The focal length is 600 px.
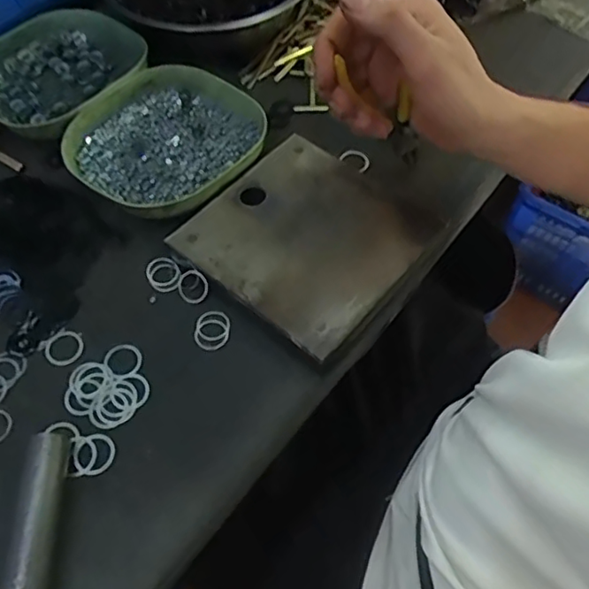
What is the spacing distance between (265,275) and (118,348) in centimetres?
11.3

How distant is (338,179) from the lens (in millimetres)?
474

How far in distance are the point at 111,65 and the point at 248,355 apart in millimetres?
357

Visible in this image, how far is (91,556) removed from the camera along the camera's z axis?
0.34 metres

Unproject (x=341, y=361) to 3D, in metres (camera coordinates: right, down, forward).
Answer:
(0.032, 0.045, 0.404)

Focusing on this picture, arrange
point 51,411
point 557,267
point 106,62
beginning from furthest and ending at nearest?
point 557,267 → point 106,62 → point 51,411

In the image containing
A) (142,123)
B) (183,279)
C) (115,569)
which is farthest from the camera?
(142,123)

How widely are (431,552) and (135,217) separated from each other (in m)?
0.31

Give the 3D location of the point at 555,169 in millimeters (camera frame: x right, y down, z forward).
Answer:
(201, -96, 458)

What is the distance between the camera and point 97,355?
406mm

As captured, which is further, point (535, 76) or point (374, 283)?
point (535, 76)

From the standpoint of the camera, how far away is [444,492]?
401mm

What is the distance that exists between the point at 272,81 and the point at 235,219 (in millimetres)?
198

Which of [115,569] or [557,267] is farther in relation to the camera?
[557,267]

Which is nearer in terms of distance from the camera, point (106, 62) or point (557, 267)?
point (106, 62)

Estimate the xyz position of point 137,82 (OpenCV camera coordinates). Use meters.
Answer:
(-0.137, -0.185, 0.521)

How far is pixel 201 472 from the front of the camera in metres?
0.36

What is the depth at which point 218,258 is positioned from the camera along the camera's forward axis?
42.0cm

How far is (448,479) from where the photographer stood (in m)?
0.41

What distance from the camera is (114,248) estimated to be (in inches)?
17.63

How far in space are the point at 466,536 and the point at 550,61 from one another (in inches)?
18.49

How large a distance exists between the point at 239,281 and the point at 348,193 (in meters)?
0.12

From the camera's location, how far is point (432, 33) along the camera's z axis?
37.3 cm
